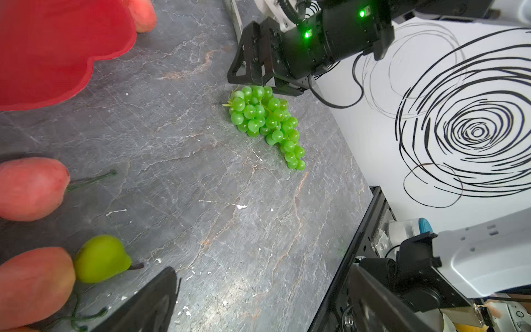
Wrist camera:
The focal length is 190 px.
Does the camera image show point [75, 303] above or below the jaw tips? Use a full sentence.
Point [75, 303] appears below the jaw tips in the camera image.

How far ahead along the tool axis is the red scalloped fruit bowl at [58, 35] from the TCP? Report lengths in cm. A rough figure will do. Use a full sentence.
To be level with the red scalloped fruit bowl at [58, 35], the gripper must still advance 15cm.

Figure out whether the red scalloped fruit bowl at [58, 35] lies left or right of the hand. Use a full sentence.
Aligning the TCP with the red scalloped fruit bowl at [58, 35] requires a shift to the left.

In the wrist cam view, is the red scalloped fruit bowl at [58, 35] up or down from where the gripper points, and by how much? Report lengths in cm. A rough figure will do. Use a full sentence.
In the gripper frame, the vertical correction needed to align with the red scalloped fruit bowl at [58, 35] is 11cm up.

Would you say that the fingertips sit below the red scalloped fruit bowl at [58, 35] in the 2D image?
Yes.

